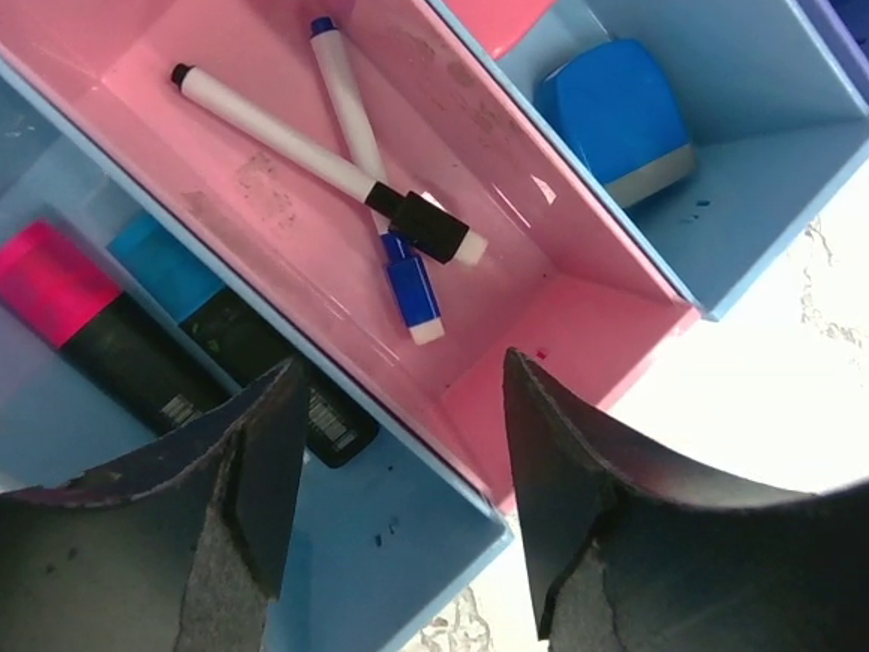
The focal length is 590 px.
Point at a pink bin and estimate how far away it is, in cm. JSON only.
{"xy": [95, 14], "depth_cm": 15.2}
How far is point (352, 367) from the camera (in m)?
0.143
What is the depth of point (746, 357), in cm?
24.8
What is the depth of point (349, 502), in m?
0.218
